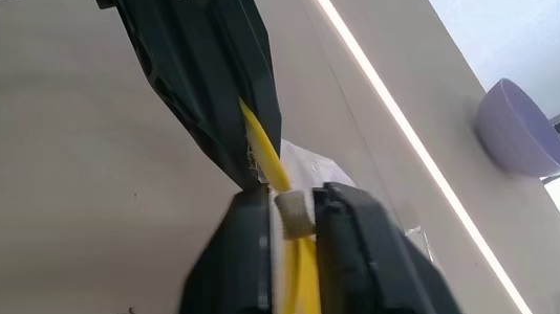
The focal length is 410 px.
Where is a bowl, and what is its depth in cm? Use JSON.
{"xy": [518, 136], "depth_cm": 44.9}
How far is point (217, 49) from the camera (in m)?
0.12
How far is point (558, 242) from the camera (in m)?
0.48
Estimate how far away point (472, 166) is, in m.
0.44
